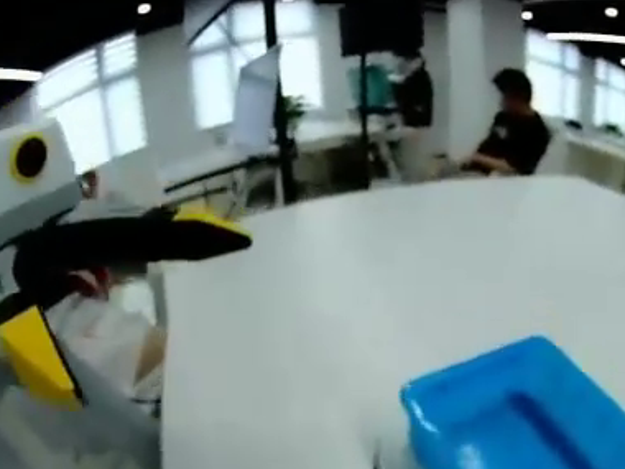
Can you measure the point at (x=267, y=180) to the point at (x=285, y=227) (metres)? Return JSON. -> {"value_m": 1.55}
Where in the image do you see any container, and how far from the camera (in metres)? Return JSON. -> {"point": [505, 425], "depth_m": 0.19}
